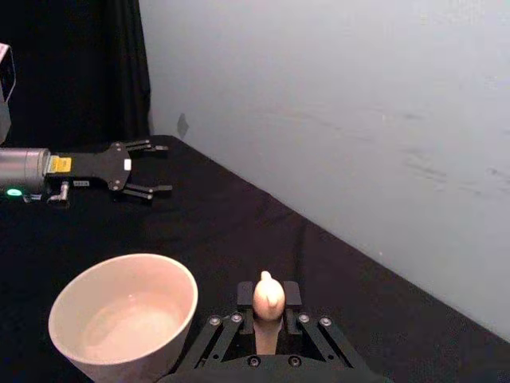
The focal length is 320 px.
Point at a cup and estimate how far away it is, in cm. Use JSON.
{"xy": [119, 322], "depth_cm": 33.6}
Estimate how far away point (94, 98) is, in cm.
93.3
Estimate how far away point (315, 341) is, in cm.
12.1
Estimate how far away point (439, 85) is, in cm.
35.5
